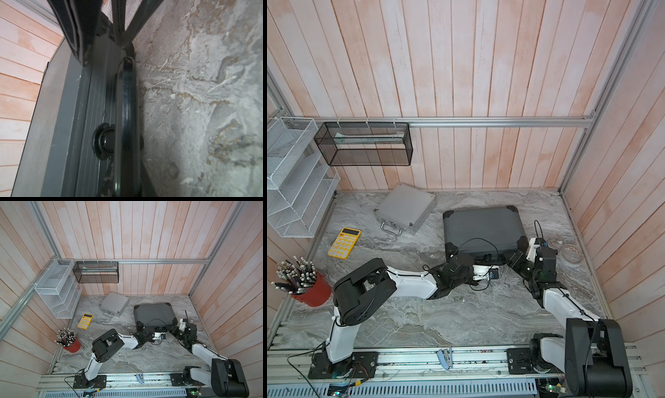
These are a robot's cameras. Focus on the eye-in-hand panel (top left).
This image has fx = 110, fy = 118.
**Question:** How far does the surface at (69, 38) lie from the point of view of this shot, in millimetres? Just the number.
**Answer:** 72

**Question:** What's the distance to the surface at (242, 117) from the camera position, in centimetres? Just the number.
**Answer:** 9.1

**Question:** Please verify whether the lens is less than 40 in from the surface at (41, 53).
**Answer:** Yep.

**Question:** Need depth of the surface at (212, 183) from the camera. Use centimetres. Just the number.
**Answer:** 9.2

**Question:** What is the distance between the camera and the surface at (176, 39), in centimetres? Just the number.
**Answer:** 14.9

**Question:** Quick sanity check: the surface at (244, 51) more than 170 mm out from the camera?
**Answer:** Nope.

